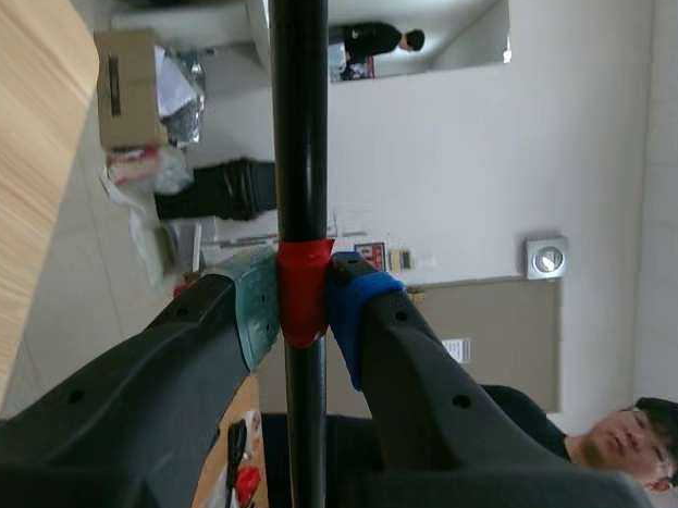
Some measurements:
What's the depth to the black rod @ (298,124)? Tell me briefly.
The black rod @ (298,124) lies at roughly 101 millimetres from the camera.
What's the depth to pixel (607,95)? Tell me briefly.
Pixel (607,95) lies at roughly 2303 millimetres from the camera.
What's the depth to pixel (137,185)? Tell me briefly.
Pixel (137,185) lies at roughly 2001 millimetres from the camera.
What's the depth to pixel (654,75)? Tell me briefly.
Pixel (654,75) lies at roughly 2233 millimetres from the camera.
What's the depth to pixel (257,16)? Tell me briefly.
Pixel (257,16) lies at roughly 1854 millimetres from the camera.
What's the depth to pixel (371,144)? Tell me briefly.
Pixel (371,144) lies at roughly 2450 millimetres from the camera.
